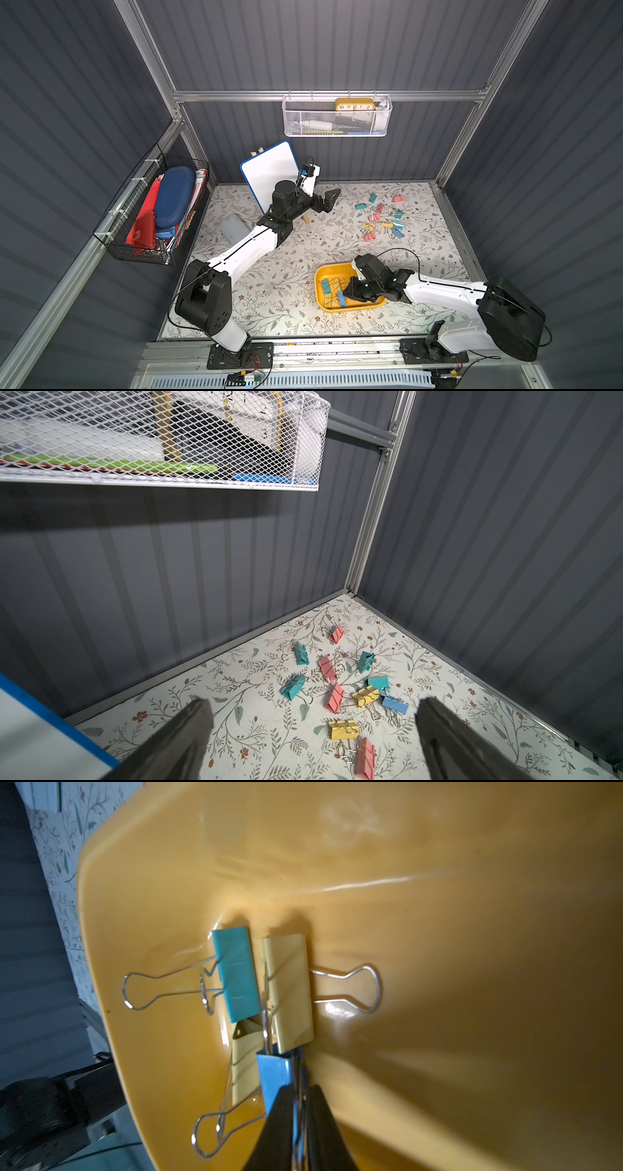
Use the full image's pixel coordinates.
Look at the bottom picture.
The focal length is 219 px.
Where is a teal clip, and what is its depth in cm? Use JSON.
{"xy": [237, 973], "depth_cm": 12.1}
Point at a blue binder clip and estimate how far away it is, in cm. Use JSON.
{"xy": [274, 1071], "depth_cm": 10.5}
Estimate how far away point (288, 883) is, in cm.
9.6
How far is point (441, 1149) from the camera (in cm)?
9.1
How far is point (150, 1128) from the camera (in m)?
0.130
